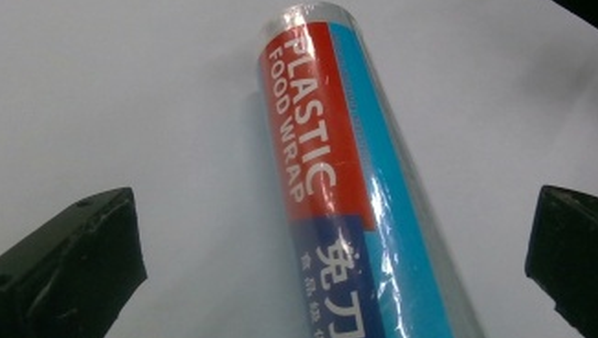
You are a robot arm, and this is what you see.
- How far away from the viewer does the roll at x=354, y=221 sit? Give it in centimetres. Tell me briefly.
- 13.3 centimetres, roughly.
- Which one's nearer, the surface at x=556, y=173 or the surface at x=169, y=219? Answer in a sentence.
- The surface at x=169, y=219 sits closer.
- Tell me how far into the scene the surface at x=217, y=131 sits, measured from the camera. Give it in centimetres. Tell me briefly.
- Roughly 20.9 centimetres.
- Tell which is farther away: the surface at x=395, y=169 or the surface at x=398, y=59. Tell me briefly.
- The surface at x=398, y=59, I'd say.
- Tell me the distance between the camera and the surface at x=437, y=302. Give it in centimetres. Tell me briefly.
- Close to 12.2 centimetres.
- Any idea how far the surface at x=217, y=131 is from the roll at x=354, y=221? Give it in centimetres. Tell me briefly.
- Estimated: 10.5 centimetres.
